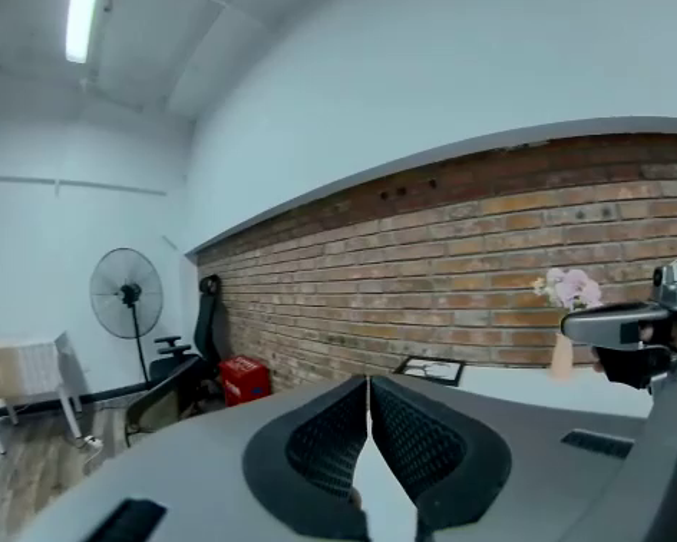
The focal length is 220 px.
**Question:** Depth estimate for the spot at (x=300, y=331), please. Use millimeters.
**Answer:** ~1108 mm

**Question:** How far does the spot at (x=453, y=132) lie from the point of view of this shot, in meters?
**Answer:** ~0.490 m

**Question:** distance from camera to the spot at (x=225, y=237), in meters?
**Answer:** ~1.611 m

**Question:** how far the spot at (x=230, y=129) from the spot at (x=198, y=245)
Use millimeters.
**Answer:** ~1023 mm

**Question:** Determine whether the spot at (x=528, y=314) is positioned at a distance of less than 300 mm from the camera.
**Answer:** No

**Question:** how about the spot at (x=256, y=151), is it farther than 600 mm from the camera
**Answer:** Yes

